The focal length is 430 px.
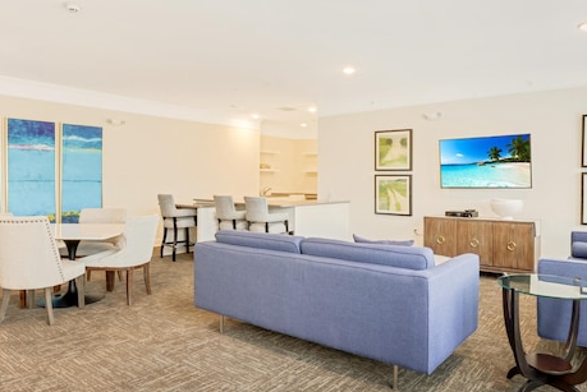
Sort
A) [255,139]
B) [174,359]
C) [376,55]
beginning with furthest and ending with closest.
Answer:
[255,139]
[376,55]
[174,359]

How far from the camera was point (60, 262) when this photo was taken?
385 cm

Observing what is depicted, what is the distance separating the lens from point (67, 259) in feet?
14.7

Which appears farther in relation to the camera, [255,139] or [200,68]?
[255,139]

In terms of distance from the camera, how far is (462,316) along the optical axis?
2.64 m

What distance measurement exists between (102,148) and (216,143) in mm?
2179

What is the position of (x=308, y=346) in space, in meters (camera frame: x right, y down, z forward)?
(0.12, 1.10, 3.15)

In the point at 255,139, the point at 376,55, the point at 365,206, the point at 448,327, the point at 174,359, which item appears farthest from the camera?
the point at 255,139

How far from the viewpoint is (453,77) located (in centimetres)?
542

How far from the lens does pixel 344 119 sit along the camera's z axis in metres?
7.09

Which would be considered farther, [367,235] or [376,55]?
[367,235]

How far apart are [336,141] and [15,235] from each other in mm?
4804

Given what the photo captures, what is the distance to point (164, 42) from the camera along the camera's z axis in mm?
4290

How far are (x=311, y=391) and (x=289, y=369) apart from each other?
311mm

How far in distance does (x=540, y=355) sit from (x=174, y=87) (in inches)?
220

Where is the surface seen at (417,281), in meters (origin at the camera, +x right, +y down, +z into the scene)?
(0.68, 0.47, 2.30)

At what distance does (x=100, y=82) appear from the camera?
19.9ft

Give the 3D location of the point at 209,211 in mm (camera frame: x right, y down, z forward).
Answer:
(-1267, 226, 6660)

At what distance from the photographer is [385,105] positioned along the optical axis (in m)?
6.58

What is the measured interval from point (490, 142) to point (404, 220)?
1.72 m

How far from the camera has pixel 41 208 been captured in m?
6.32

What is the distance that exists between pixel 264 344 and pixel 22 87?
17.0 ft

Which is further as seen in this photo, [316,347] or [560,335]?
[316,347]
